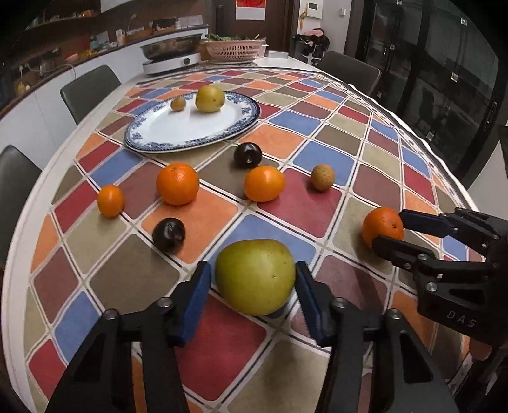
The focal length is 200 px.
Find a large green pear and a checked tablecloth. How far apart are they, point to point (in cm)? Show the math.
Large green pear: at (255, 276), depth: about 9.4 cm
Checked tablecloth: at (301, 139), depth: about 24.7 cm
Offset in the image plane: about 14.9 cm
Depth offset = 24.7 - 9.4 = 15.3 cm
Straight-line distance = sqrt(offset in the image plane^2 + depth offset^2) = sqrt(14.9^2 + 15.3^2) = 21.4 cm
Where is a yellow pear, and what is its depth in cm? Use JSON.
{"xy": [210, 98], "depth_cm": 25.7}
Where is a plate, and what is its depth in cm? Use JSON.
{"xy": [177, 133], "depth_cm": 24.5}
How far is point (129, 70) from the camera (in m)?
1.190
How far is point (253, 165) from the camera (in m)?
0.197
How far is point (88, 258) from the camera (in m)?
0.134
